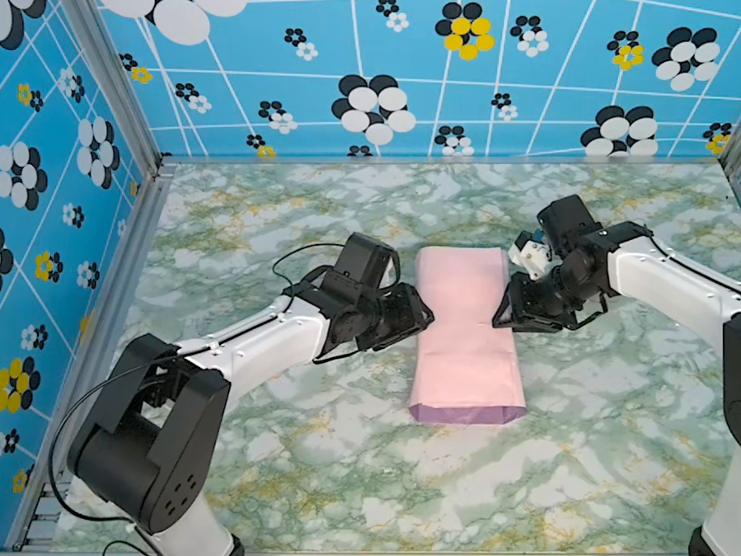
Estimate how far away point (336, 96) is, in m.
1.161
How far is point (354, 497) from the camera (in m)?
0.828
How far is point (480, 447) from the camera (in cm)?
87.3
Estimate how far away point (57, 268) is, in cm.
95.7
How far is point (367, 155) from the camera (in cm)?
126.4
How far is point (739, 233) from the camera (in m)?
1.112
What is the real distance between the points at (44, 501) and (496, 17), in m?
1.004
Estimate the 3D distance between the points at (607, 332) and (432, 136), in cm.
50.7
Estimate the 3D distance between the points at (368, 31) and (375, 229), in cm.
35.3
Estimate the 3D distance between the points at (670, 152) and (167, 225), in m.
1.010
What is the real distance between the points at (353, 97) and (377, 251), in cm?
50.4
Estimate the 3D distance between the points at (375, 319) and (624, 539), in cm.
43.8
